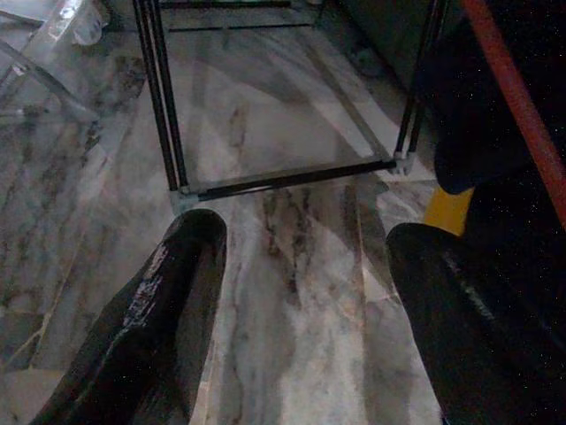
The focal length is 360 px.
measured depth of point x=67, y=228: 72.2 centimetres
3D dist point x=423, y=316 to point x=20, y=174: 91.7 centimetres
point x=258, y=221 range from camera: 79.6 centimetres
closer to camera (point x=20, y=174 vs point x=340, y=85): point x=20, y=174
